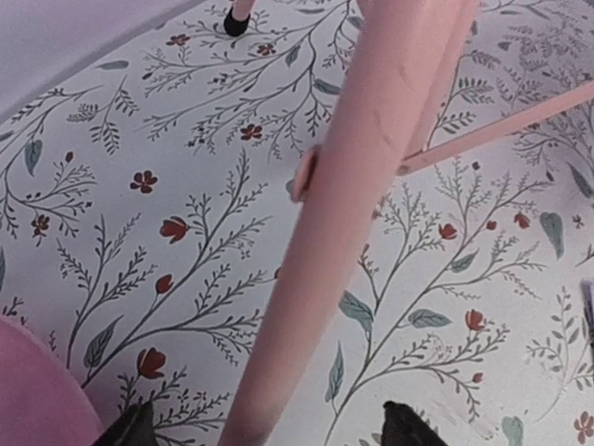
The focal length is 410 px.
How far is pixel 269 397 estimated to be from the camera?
0.290 feet

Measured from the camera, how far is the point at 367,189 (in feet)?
0.211

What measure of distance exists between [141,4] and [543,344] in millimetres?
410

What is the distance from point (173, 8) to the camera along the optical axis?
337 mm

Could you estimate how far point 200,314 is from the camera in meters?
0.193

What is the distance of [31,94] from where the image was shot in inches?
10.95

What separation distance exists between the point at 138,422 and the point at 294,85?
24.6cm

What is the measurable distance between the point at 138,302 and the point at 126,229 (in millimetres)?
45

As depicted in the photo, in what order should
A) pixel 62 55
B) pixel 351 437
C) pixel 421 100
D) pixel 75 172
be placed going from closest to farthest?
pixel 421 100 < pixel 351 437 < pixel 75 172 < pixel 62 55

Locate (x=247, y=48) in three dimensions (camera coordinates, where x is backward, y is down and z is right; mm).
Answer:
(-299, -138, -38)

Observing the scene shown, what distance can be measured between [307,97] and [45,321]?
21.7 cm

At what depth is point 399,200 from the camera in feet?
0.761

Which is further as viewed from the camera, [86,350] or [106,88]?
[106,88]

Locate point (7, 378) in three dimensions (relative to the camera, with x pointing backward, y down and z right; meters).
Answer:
(-0.158, 0.079, -0.144)

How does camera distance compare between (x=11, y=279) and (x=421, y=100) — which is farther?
(x=11, y=279)

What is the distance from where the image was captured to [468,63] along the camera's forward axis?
12.06 inches

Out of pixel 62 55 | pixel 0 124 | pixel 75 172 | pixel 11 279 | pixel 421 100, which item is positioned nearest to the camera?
pixel 421 100

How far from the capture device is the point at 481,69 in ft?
0.997

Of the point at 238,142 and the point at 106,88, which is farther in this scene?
the point at 106,88

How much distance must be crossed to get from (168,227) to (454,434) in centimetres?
18.4

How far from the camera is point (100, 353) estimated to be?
178 millimetres

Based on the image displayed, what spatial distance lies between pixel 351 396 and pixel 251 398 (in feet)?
0.334

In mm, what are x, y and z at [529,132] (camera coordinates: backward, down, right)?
(-269, -67, 177)
